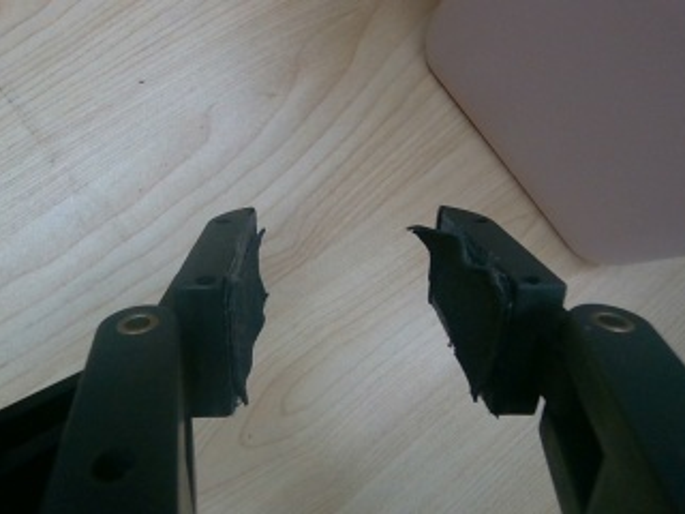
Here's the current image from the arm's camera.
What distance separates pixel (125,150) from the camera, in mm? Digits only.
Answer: 202
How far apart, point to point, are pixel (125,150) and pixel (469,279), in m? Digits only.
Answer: 0.171
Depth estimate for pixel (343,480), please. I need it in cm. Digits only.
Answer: 19.9
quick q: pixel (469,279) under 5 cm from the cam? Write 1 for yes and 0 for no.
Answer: 0
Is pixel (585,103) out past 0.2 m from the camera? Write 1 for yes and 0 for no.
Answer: 0
